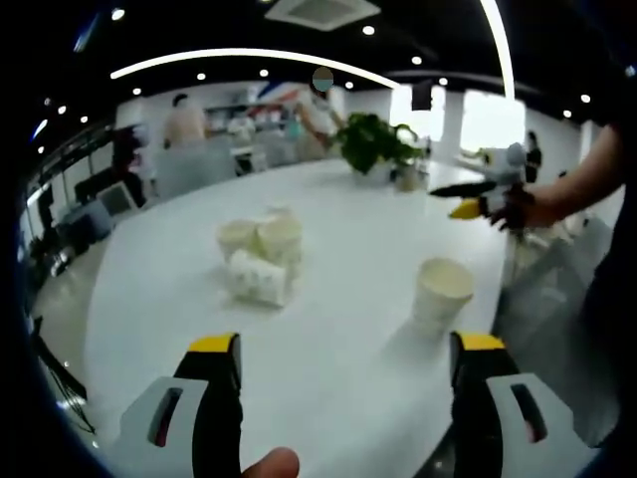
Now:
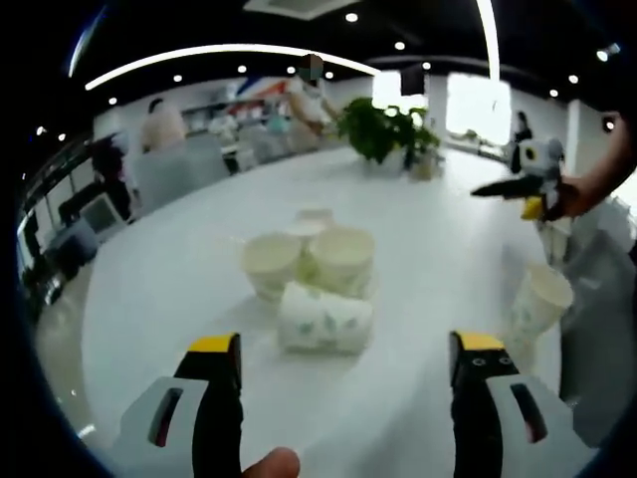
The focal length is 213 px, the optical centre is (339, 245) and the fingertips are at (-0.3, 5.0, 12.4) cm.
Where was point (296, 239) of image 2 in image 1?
[252, 225]
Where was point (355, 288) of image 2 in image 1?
[285, 262]
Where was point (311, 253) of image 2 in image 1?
[259, 235]
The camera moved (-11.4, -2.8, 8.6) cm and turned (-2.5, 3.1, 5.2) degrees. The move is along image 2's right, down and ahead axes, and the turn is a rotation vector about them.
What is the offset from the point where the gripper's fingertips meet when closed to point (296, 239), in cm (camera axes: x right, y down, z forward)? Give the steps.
Same point in image 1: (252, 225)
Lens distortion: too large to triangulate
Depth by eye ≈ 24.5 cm
Right of the camera ≈ -5.1 cm
Down from the camera ≈ -0.7 cm
Offset = (right, down, depth) - fingertips = (-5.1, -0.7, 24.5) - (-0.3, 5.0, 12.4) = (-4.8, -5.7, 12.1) cm
Would the fingertips close on that exact spot? no
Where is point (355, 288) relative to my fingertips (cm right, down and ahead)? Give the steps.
Same point in image 1: (285, 262)
Lens distortion: small
With the camera's turn undone = (285, 262) rotated by (2.5, -3.1, -5.2) degrees = (274, 258)
Disparity in x = 274 - 355 = -81 px
Pixels from centre = 274 - 339 = -65 px
Depth = (focal length × move right - pixels from centre × move ahead) / disparity = (213 × (-11.4) - (-65) × 8.6) / (-81) = (-2428.2 - (-559)) / (-81) = -1869.2 / (-81) = 23.1 cm
Right of the camera ≈ 1.8 cm
Down from the camera ≈ 4.8 cm
Offset = (right, down, depth) - fingertips = (1.8, 4.8, 23.1) - (-0.3, 5.0, 12.4) = (2.1, -0.2, 10.7) cm
Would the fingertips close on that exact spot? no
